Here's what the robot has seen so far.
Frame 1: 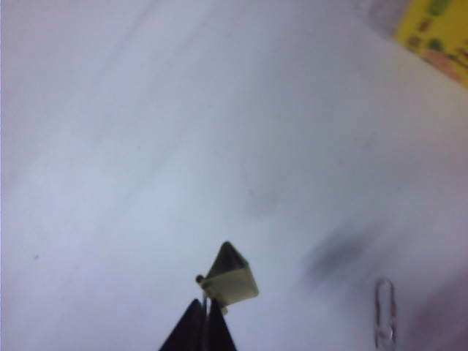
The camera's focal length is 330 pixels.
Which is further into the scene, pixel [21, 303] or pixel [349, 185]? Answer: pixel [21, 303]
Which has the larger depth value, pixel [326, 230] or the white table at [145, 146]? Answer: white table at [145, 146]
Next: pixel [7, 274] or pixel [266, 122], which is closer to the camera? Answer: pixel [266, 122]
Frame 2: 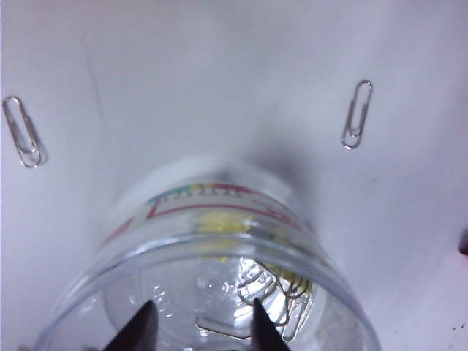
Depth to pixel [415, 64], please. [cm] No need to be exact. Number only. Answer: 14
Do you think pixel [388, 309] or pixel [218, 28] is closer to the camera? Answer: pixel [218, 28]
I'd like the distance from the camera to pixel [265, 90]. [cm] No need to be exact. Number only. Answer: 14
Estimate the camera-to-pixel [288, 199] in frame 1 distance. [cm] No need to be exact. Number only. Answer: 15
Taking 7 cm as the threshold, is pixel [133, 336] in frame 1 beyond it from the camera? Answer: yes
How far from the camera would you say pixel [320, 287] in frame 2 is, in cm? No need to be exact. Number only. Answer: 15
